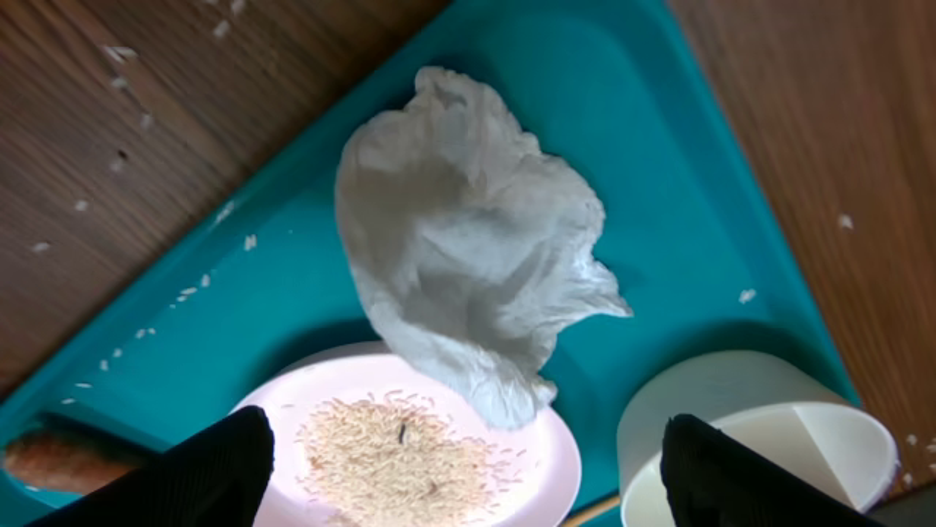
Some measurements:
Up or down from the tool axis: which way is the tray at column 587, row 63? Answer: Up.
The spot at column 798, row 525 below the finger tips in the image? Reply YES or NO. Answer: YES.
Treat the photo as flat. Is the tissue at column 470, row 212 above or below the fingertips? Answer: Above.
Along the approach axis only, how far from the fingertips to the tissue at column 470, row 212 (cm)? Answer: 9.8 cm.
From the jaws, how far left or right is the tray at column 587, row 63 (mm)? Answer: 41 mm to the right.
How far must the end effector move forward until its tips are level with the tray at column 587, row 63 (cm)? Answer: 10.5 cm.
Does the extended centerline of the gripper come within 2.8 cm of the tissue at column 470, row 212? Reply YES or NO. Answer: YES.
